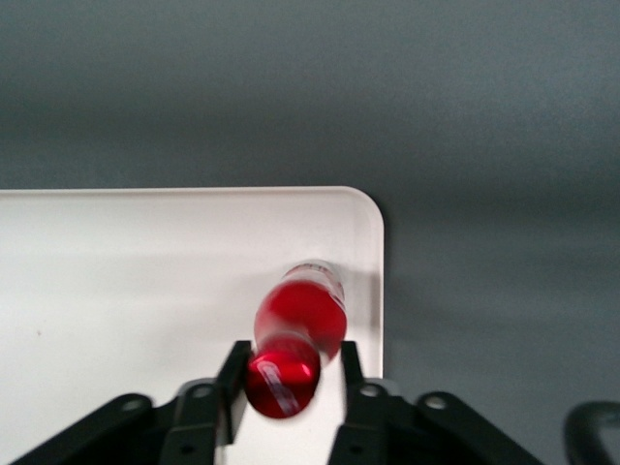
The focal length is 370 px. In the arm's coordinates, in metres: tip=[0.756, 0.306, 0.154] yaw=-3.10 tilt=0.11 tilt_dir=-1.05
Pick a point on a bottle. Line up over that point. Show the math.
Bottle: pixel (300, 316)
Going straight down, the gripper lands at: (291, 361)
Gap right in the image ≈ 0.002 m
Gap up in the image ≈ 0.012 m
Image right, in the arm's axes = (cos(yaw), sin(yaw)) = (cos(-3.10), sin(-3.10)) = (-0.999, -0.042)
Image up, in the arm's axes = (-sin(yaw), cos(yaw)) = (0.042, -0.999)
Move = gap right · image right + gap up · image up = 0.002 · (-0.999, -0.042) + 0.012 · (0.042, -0.999) = (-0.001, -0.012) m
Goal = tip + move = (0.756, 0.306) + (-0.001, -0.012) = (0.755, 0.294) m
Length of the move = √((-0.001)² + (-0.012)²) = 0.012 m
Lined up to begin with (within 0.02 m)? 0.012 < 0.02, so yes
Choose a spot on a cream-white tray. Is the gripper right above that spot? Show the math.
Cream-white tray: pixel (145, 270)
Going straight down, the gripper lands at: (291, 361)
Gap right in the image ≈ -0.147 m
Gap up in the image ≈ 0.018 m
Image right, in the arm's axes = (cos(yaw), sin(yaw)) = (cos(-3.10), sin(-3.10)) = (-0.999, -0.042)
Image up, in the arm's axes = (-sin(yaw), cos(yaw)) = (0.042, -0.999)
Move = gap right · image right + gap up · image up = -0.147 · (-0.999, -0.042) + 0.018 · (0.042, -0.999) = (0.148, -0.012) m
Goal = tip + move = (0.756, 0.306) + (0.148, -0.012) = (0.904, 0.294) m
Length of the move = √(0.148² + (-0.012)²) = 0.148 m
Lined up (within 0.02 m)? 0.148 ≥ 0.02, so no
